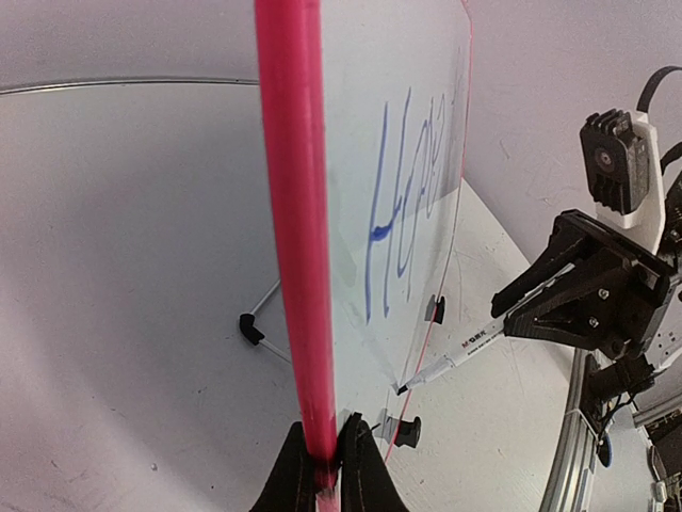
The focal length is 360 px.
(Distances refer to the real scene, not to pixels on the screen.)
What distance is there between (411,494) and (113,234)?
12.88 inches

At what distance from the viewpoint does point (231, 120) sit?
16.47 inches

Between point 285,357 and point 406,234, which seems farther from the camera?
point 285,357

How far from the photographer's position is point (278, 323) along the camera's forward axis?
29.3cm

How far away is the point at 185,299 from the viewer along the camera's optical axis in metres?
0.258

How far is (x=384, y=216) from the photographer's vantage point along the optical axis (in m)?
0.081

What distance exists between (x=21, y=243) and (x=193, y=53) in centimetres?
35.8

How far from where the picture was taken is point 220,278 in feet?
0.941

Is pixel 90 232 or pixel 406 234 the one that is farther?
pixel 90 232

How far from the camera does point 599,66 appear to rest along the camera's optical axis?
53.2cm

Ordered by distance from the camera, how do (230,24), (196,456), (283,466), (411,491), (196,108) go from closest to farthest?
(283,466), (196,456), (411,491), (196,108), (230,24)

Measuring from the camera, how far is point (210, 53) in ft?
1.486

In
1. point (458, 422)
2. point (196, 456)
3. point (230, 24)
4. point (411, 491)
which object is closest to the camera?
point (196, 456)

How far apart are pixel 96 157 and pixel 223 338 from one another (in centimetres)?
20.3

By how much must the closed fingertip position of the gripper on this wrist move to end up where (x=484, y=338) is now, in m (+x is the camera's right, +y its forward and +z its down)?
(0.083, 0.090, -0.003)

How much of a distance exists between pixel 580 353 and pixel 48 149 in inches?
35.26

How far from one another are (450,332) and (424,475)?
0.182 metres

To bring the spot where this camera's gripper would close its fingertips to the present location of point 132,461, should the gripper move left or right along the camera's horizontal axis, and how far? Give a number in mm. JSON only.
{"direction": "left", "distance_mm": 122}

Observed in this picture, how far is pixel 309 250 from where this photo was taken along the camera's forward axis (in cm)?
4.7

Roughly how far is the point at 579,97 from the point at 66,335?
865 mm

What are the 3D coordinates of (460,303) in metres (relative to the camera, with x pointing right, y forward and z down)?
(0.173, 0.464, 0.073)

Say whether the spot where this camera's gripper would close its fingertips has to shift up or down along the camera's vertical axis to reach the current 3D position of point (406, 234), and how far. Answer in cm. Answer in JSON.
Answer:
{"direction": "up", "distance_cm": 5.6}

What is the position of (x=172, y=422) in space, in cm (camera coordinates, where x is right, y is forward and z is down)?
(-10.3, 20.1, 11.2)

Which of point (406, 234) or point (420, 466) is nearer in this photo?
point (406, 234)

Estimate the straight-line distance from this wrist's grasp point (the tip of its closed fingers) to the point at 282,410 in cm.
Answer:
17.4

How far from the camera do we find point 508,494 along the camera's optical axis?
31.1 cm

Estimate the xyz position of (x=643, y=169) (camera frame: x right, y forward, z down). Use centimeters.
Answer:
(16.4, 14.0, -4.2)
